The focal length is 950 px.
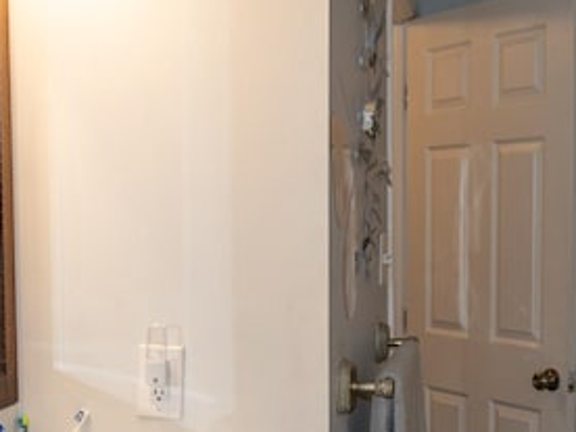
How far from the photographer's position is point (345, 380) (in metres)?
1.74

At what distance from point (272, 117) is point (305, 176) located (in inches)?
4.5

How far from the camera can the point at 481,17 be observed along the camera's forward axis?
9.34 feet

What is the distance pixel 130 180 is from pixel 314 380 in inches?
18.4

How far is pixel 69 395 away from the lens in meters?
1.70

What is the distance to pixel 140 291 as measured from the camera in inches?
66.2

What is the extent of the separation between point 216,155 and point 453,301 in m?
1.48

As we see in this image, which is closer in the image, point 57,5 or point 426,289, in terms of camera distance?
point 57,5

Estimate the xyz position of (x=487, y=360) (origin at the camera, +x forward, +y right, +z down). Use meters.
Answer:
(2.82, 0.60, 0.44)

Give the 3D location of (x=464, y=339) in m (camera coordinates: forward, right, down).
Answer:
(2.90, 0.55, 0.38)

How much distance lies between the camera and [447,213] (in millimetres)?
2952

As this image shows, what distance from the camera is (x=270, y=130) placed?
1.64 meters

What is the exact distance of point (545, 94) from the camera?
2642 mm

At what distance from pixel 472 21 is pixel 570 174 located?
23.3 inches

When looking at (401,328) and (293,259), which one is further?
(401,328)

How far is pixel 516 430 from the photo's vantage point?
272 cm

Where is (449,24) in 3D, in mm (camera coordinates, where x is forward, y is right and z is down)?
(2946, 498, -585)

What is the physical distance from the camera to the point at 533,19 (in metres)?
2.68

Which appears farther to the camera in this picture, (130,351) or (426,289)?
(426,289)

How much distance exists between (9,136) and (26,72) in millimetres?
117

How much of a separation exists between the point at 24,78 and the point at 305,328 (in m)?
0.65
